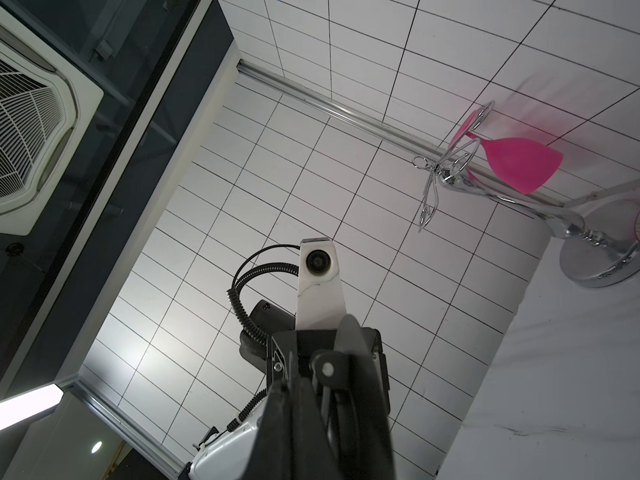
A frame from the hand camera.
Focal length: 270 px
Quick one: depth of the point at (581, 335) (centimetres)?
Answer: Depth: 47.1 centimetres.
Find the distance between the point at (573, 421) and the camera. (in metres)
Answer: It's 0.419 metres away.
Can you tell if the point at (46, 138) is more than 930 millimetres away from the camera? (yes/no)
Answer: Yes
